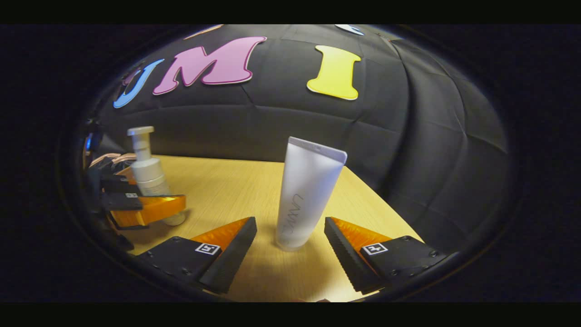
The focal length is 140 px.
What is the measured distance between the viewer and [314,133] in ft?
1.40

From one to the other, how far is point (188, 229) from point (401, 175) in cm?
77.4

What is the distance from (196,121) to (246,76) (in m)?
0.23

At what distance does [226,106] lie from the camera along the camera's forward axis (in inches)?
12.99

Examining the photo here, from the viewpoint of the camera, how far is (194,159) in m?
0.43

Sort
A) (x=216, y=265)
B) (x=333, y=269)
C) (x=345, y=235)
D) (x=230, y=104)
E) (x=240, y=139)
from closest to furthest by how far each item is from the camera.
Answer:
1. (x=216, y=265)
2. (x=345, y=235)
3. (x=333, y=269)
4. (x=230, y=104)
5. (x=240, y=139)

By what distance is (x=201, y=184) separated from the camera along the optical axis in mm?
288

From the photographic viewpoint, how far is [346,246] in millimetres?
81

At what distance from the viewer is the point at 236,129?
1.288 ft

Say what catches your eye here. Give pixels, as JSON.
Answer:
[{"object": "pump bottle", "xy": [147, 172]}, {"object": "tube", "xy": [306, 193]}]

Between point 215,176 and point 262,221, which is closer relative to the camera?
point 262,221

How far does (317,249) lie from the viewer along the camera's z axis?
17.9 cm

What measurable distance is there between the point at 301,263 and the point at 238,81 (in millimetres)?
502

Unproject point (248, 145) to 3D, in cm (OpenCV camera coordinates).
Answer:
(-14.4, -11.2, 43.8)

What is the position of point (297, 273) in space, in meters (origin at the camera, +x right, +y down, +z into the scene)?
(0.009, 0.149, 0.133)

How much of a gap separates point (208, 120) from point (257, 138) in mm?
191

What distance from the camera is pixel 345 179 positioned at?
0.42m

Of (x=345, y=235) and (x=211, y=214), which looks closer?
(x=345, y=235)
